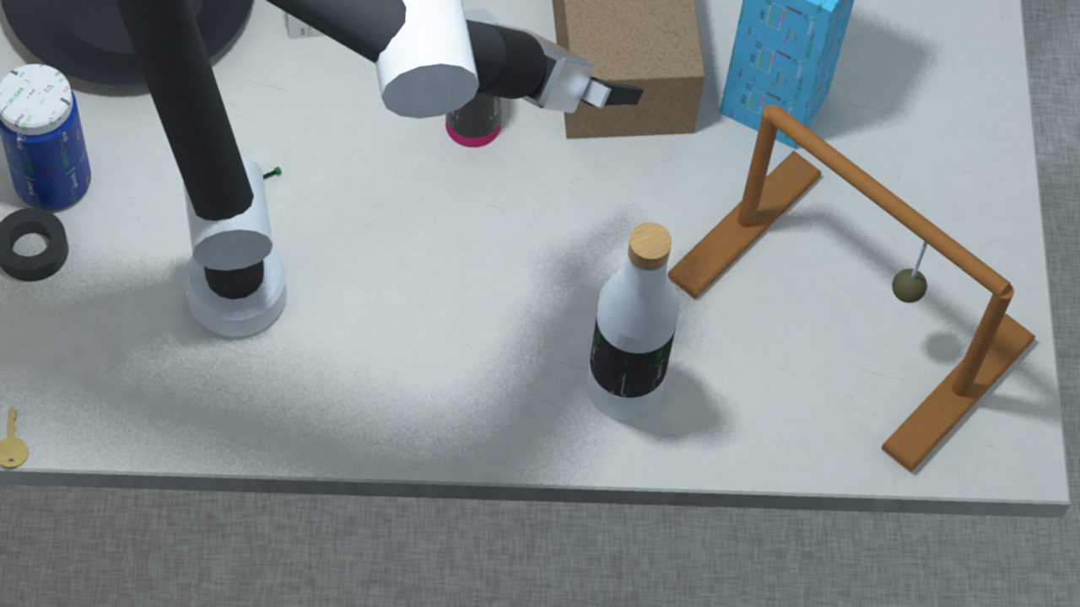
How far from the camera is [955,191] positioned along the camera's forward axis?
2.06 m

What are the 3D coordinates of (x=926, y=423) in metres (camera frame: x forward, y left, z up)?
(1.939, -0.302, -0.094)

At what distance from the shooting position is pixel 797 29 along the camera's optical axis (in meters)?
1.93

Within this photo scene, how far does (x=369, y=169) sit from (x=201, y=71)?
1.258ft

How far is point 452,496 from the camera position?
1.93m

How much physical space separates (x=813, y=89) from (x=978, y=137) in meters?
0.17

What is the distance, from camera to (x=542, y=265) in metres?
2.00

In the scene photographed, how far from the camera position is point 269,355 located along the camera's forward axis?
1.95 meters

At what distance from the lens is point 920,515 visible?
109.28 inches

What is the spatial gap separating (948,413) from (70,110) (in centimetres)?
72.2

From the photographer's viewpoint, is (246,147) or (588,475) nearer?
(588,475)

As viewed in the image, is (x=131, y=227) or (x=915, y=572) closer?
(x=131, y=227)

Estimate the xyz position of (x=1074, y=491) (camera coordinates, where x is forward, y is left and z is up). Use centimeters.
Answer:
(279.9, -60.3, -21.3)

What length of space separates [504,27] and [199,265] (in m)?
0.44

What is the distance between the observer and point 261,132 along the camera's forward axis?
2050 millimetres

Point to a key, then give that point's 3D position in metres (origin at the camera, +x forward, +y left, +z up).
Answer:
(13, 446), at (1.900, 0.404, -0.110)

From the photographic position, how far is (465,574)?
2.71 m
